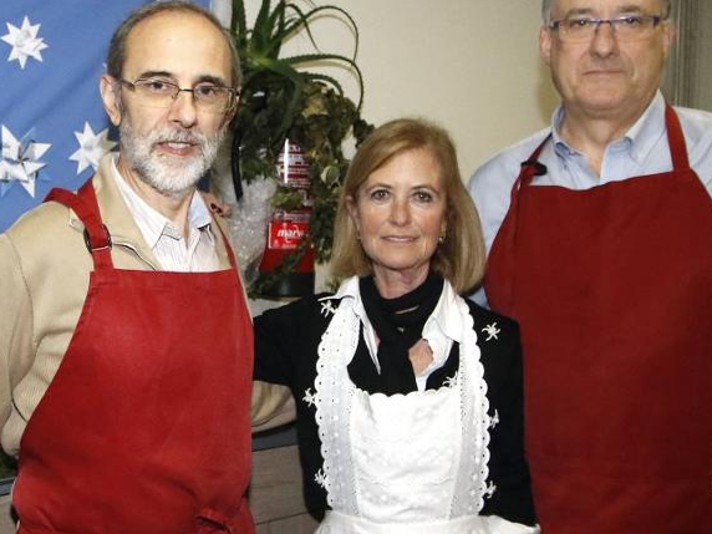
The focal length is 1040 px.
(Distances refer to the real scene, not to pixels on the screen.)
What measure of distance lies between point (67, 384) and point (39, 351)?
7cm

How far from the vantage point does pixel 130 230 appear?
5.14 ft

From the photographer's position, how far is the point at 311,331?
1778 mm

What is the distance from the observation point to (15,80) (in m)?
2.34

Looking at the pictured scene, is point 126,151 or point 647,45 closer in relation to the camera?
point 126,151

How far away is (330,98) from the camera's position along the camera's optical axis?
251 centimetres

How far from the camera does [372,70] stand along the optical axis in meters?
3.15

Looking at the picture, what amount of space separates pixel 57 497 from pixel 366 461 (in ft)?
1.64

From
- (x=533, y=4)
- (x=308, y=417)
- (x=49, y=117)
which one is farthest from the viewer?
(x=533, y=4)

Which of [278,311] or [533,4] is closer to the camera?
[278,311]

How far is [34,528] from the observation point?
1.51 metres

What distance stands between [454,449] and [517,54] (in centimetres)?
221

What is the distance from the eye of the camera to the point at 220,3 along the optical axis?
269 cm

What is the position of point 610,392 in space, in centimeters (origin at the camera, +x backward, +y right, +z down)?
(-177, 42, 21)

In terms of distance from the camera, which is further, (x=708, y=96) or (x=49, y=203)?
(x=708, y=96)

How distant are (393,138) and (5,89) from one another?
3.43ft

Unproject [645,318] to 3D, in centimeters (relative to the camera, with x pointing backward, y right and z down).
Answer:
(-178, 47, 9)

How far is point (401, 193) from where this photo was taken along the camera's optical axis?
174 centimetres

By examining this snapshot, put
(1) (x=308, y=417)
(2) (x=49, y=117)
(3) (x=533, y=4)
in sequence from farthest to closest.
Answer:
(3) (x=533, y=4), (2) (x=49, y=117), (1) (x=308, y=417)

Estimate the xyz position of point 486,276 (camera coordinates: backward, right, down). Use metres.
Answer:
(-1.96, 0.24, 0.02)

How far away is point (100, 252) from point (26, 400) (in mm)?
249

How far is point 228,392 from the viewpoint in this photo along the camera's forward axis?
1.61 meters

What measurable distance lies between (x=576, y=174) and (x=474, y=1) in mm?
1651
